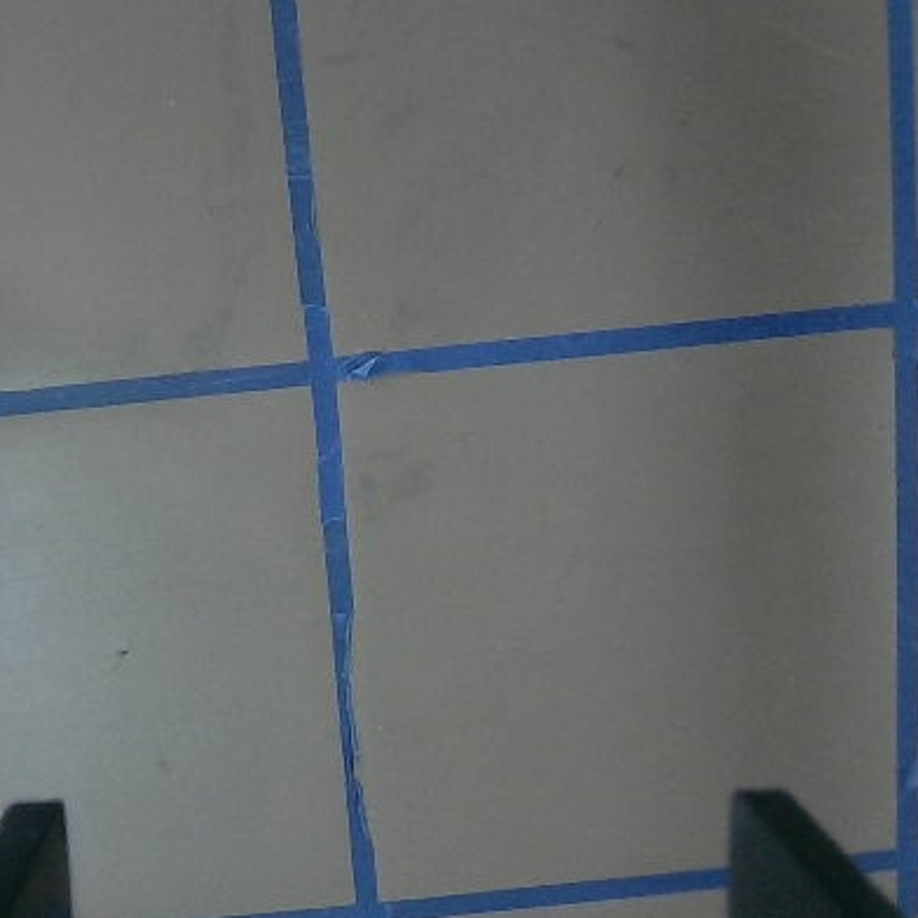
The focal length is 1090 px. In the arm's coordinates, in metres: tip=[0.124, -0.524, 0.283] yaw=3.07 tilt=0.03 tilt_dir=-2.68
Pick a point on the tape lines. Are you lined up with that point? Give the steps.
Tape lines: pixel (338, 570)
Spot straight below the gripper: (332, 510)
Offset right in the picture ~ 0.002 m
Offset up in the picture ~ -0.026 m
Picture right, in the arm's axes = (cos(yaw), sin(yaw)) = (cos(3.07), sin(3.07)) = (-0.997, 0.072)
Picture up, in the arm's axes = (-sin(yaw), cos(yaw)) = (-0.072, -0.997)
Move = offset right * picture right + offset up * picture up = 0.002 * (-0.997, 0.072) + (-0.026) * (-0.072, -0.997) = (0.000, 0.026) m
Target = tip + move = (0.124, -0.524) + (0.000, 0.026) = (0.124, -0.498) m
Length of the move = sqrt(0.000**2 + 0.026**2) = 0.026 m
Lined up (within 0.02 m)? 0.026 >= 0.02, so no
